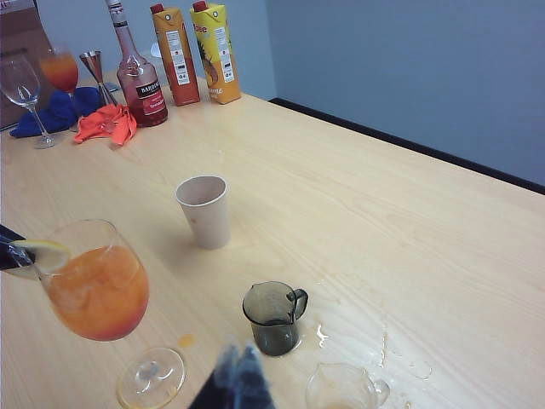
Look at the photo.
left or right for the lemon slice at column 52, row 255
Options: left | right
left
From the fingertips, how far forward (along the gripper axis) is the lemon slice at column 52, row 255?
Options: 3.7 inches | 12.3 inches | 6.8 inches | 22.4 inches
6.8 inches
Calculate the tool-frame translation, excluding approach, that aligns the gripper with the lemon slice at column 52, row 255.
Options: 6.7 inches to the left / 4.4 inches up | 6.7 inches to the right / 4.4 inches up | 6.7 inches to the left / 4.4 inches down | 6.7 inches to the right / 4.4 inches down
6.7 inches to the left / 4.4 inches down
